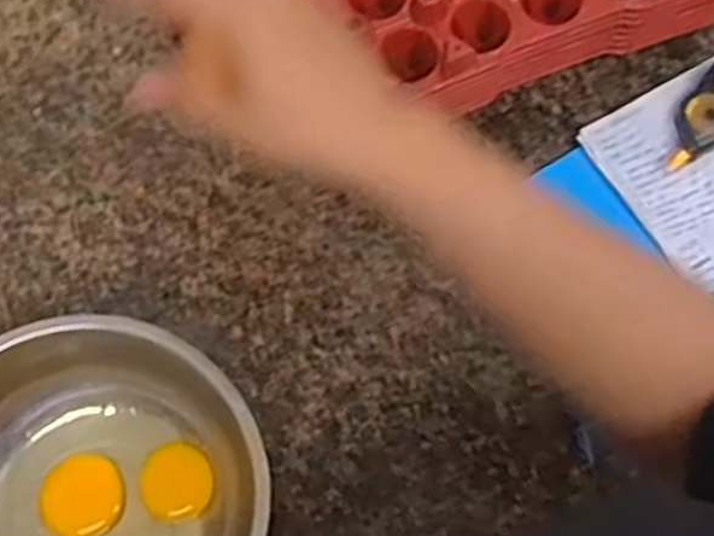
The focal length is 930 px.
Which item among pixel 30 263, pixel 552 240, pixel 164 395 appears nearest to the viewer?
pixel 552 240

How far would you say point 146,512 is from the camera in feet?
1.79

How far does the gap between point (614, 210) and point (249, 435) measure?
0.29 m

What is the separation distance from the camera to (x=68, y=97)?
0.65m

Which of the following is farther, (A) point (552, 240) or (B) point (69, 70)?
(B) point (69, 70)

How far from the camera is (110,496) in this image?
0.55 metres

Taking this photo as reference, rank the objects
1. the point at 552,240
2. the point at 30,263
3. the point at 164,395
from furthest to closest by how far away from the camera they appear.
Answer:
the point at 30,263, the point at 164,395, the point at 552,240

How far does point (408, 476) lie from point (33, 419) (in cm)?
23.0

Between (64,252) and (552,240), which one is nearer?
(552,240)

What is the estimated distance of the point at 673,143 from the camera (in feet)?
2.08

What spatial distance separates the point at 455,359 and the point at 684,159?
20.4 centimetres

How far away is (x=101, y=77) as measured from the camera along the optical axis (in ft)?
2.14

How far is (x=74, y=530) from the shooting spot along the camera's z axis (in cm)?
53.8

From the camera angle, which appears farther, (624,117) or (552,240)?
(624,117)

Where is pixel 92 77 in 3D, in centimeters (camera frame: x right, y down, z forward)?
(-18.5, -13.2, 65.3)

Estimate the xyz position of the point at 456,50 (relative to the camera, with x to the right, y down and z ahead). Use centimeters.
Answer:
(5.7, -12.5, 55.1)

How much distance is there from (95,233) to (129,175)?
0.151 ft

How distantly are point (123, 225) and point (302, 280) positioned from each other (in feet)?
0.41

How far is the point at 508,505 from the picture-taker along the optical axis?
554 millimetres

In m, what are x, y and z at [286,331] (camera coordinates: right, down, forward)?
(-0.045, 0.041, 0.589)

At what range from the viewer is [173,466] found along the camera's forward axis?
55.3 cm

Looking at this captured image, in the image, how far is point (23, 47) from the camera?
0.66 metres

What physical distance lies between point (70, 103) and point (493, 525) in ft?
1.31
